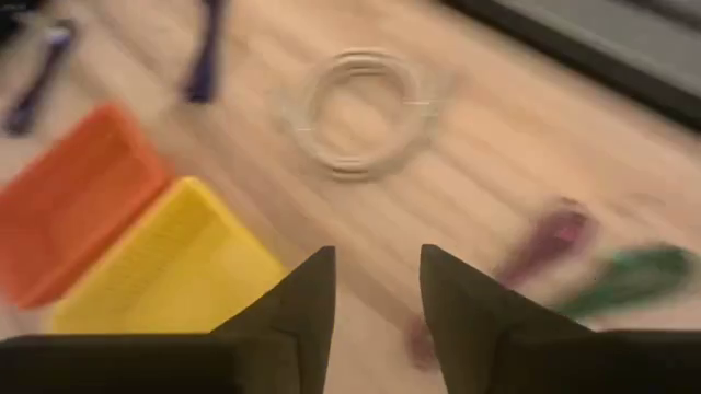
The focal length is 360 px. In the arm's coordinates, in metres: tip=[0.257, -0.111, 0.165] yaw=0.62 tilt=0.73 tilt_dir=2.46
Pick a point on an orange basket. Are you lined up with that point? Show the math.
Orange basket: at (83, 190)
Where the gripper would land if it went straight down: (416, 298)
Error right in the picture ≈ -0.319 m
Error up in the picture ≈ 0.105 m
Picture right, in the arm's axes = (cos(yaw), sin(yaw)) = (cos(0.62), sin(0.62)) = (0.814, 0.581)
Picture up, in the arm's axes = (-sin(yaw), cos(yaw)) = (-0.581, 0.814)
Move = error right × picture right + error up × picture up = -0.319 × (0.814, 0.581) + 0.105 × (-0.581, 0.814) = (-0.321, -0.100) m
Target = tip + move = (0.257, -0.111) + (-0.321, -0.100) = (-0.064, -0.211) m
Distance to move = √((-0.321)² + (-0.100)²) = 0.336 m
Lined up (within 0.02 m)? 0.336 ≥ 0.02, so no
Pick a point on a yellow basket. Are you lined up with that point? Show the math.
Yellow basket: at (188, 268)
Where the gripper would land if it went straight down: (416, 298)
Error right in the picture ≈ -0.193 m
Error up in the picture ≈ 0.026 m
Picture right, in the arm's axes = (cos(yaw), sin(yaw)) = (cos(0.62), sin(0.62)) = (0.814, 0.581)
Picture up, in the arm's axes = (-sin(yaw), cos(yaw)) = (-0.581, 0.814)
Move = error right × picture right + error up × picture up = -0.193 × (0.814, 0.581) + 0.026 × (-0.581, 0.814) = (-0.172, -0.091) m
Target = tip + move = (0.257, -0.111) + (-0.172, -0.091) = (0.085, -0.202) m
Distance to move = √((-0.172)² + (-0.091)²) = 0.195 m
Lined up (within 0.02 m)? 0.195 ≥ 0.02, so no
